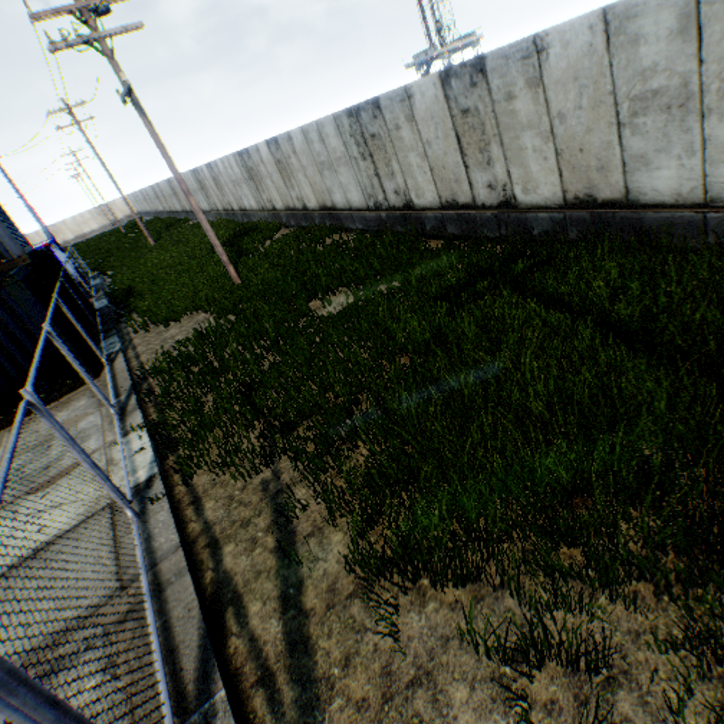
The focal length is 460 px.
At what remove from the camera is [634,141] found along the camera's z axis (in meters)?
6.49

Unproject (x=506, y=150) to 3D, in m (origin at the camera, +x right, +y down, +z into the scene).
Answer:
(2.85, -4.19, 8.57)

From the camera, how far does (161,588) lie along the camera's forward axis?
17.5 feet

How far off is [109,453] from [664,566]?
331 inches

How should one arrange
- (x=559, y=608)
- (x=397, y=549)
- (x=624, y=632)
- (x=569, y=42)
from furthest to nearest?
(x=569, y=42) → (x=397, y=549) → (x=559, y=608) → (x=624, y=632)

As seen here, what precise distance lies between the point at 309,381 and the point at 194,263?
1385 cm

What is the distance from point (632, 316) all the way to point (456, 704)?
4.56m

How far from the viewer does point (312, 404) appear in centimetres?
719

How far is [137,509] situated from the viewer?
6777mm

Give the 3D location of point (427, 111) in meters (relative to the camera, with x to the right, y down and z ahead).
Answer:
(1.46, -5.59, 9.76)

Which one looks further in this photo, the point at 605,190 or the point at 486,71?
the point at 486,71

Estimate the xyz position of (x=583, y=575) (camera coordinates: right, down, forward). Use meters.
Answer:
(1.83, 1.73, 3.75)

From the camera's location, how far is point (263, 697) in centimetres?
409

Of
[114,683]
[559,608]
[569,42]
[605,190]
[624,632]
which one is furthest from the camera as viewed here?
[605,190]

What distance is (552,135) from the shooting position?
7574 millimetres

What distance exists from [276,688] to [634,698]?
275cm

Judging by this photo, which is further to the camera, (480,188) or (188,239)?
(188,239)

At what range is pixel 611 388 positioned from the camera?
182 inches

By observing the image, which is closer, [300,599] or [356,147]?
[300,599]

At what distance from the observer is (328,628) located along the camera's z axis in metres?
4.34

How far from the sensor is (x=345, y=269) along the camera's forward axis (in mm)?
11986

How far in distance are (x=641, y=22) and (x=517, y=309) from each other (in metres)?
4.16

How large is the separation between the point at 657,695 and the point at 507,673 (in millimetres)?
969
